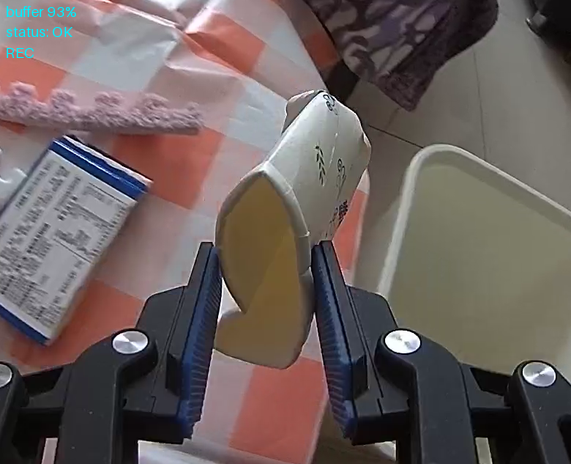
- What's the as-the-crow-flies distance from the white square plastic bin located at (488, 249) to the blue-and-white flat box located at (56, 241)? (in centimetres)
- 34.8 cm
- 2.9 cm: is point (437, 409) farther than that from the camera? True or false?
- true
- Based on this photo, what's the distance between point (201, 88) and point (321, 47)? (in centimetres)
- 25.8 cm
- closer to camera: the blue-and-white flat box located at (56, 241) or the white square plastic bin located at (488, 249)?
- the blue-and-white flat box
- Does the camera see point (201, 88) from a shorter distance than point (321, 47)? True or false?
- true
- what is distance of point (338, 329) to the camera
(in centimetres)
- 8.9 cm
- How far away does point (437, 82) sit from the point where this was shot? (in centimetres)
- 77.0 cm
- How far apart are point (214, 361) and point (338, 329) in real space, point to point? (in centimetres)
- 13.9 cm
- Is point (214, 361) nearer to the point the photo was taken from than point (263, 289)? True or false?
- false
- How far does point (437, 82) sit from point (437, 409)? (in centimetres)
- 80.9 cm
